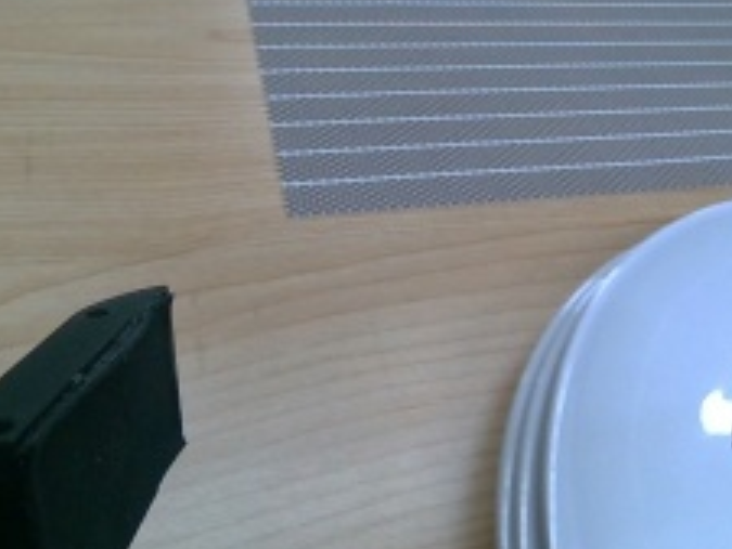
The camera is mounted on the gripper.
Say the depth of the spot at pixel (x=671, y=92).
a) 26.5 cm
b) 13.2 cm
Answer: a
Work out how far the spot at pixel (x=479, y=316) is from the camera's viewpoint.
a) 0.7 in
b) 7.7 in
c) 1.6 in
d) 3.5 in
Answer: b
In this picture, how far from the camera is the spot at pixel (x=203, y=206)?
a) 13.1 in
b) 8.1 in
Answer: b
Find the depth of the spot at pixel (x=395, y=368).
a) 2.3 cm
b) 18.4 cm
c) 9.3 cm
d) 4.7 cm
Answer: b
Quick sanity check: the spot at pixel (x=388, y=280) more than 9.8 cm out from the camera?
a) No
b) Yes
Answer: b
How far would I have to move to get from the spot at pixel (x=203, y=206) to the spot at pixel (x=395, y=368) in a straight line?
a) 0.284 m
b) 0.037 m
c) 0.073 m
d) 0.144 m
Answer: c
